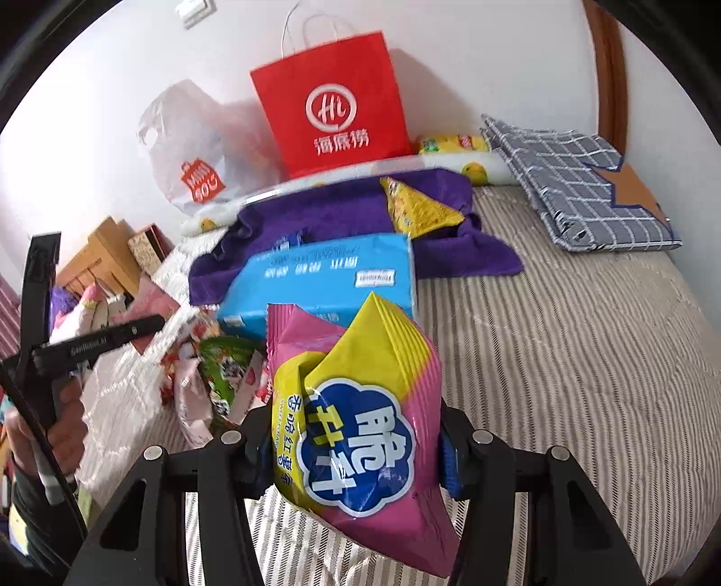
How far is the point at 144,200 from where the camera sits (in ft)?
2.07

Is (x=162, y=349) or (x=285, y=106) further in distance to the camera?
(x=285, y=106)

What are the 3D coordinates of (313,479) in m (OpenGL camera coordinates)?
(-0.012, -0.048, -0.068)

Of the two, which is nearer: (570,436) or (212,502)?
(212,502)

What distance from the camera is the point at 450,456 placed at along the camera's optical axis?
7.2cm

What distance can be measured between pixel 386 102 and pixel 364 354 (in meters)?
0.42

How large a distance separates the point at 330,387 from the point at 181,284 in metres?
0.42

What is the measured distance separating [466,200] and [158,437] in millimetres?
432

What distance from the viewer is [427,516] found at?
6.6 centimetres

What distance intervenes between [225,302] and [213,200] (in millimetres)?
380

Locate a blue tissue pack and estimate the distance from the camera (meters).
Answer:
(325,280), 0.196 meters

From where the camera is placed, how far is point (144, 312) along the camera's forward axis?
211 millimetres

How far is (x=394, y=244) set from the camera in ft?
0.69

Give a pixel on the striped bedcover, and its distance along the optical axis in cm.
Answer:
[563, 343], 17.5 cm

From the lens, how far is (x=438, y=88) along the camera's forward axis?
0.38m

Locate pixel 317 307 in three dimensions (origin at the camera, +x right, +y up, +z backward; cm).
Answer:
(-2.6, 0.4, -18.3)

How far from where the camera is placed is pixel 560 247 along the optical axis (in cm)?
24.8

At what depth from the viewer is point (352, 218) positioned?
0.37 meters

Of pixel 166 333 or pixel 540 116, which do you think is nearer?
pixel 166 333

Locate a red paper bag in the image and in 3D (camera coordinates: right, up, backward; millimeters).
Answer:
(334, 99), at (-35, 339, -345)
